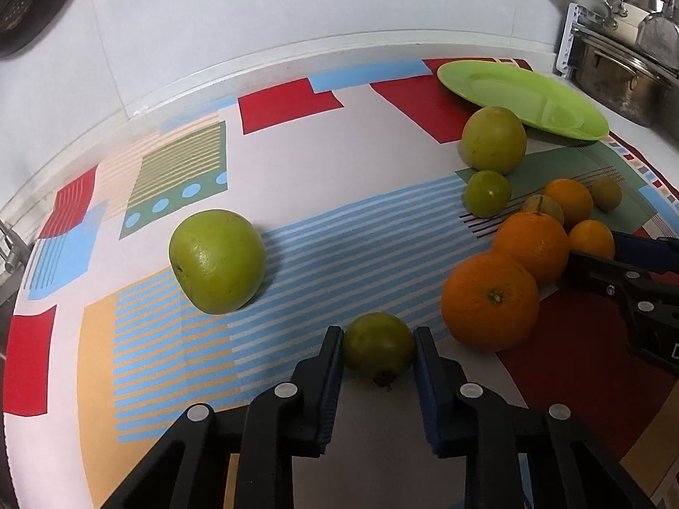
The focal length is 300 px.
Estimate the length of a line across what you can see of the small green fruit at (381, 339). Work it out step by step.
Physical size ~ 2.6 cm
Edge pixels: (362, 375), (395, 316)
Size in pixels = sqrt((395 - 362)**2 + (375 - 316)**2) = 68 px
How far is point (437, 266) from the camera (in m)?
0.154
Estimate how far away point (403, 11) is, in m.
0.289
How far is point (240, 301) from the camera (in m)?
0.124
